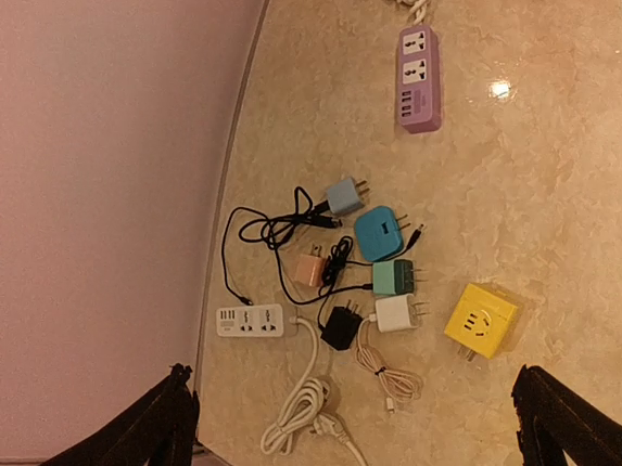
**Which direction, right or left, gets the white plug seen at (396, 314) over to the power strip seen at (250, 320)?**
Left

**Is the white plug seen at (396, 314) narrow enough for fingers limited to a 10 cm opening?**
Yes

